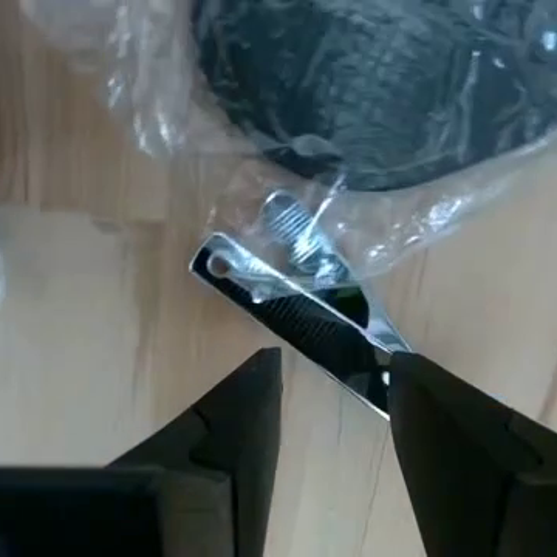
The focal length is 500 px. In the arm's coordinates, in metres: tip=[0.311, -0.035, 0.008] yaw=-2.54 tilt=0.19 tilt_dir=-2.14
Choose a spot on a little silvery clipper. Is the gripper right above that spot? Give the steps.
Little silvery clipper: at (304, 310)
Spot straight below the gripper: (320, 333)
Offset right in the picture ≈ -0.004 m
Offset up in the picture ≈ 0.006 m
Picture right, in the arm's axes = (cos(yaw), sin(yaw)) = (cos(-2.54), sin(-2.54)) = (-0.824, -0.566)
Picture up, in the arm's axes = (-sin(yaw), cos(yaw)) = (0.566, -0.824)
Move = offset right × picture right + offset up × picture up = -0.004 × (-0.824, -0.566) + 0.006 × (0.566, -0.824) = (0.007, -0.003) m
Goal = tip + move = (0.311, -0.035) + (0.007, -0.003) = (0.318, -0.038) m
Distance to move = √(0.007² + (-0.003)²) = 0.008 m
Lined up (within 0.02 m)? 0.008 < 0.02, so yes
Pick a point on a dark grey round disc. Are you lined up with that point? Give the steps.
Dark grey round disc: at (395, 62)
Spot straight below the gripper: (320, 333)
Offset right in the picture ≈ 0.014 m
Offset up in the picture ≈ 0.062 m
Picture right, in the arm's axes = (cos(yaw), sin(yaw)) = (cos(-2.54), sin(-2.54)) = (-0.824, -0.566)
Picture up, in the arm's axes = (-sin(yaw), cos(yaw)) = (0.566, -0.824)
Move = offset right × picture right + offset up × picture up = 0.014 × (-0.824, -0.566) + 0.062 × (0.566, -0.824) = (0.024, -0.059) m
Goal = tip + move = (0.311, -0.035) + (0.024, -0.059) = (0.335, -0.094) m
Distance to move = √(0.024² + (-0.059)²) = 0.064 m
Lined up (within 0.02 m)? 0.064 ≥ 0.02, so no
